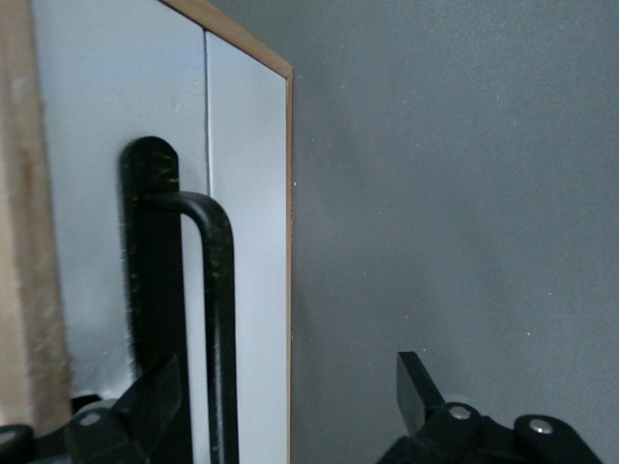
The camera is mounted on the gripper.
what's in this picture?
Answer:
A close-up of a black bar handle on a white panel with wood edging, with black gripper fingers at the bottom of the frame.
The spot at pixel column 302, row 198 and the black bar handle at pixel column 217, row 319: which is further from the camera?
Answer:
The spot at pixel column 302, row 198.
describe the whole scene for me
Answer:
A white panel with wooden edges stands on the left, carrying a black handle on a long backplate. The right side is a plain grey surface with a few pale specks. Black gripper fingers with visible screws poke in along the bottom.
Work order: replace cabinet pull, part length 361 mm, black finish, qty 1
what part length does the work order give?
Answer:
361 mm
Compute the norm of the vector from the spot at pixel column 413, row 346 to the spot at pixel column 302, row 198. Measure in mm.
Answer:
144 mm.
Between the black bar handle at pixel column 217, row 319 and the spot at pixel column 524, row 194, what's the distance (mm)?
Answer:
216 mm.
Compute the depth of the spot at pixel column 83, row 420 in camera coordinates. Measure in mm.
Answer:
103 mm.
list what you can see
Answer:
A black handle with its backplate, a white panel, wood edging, a grey surface and black gripper fingers.
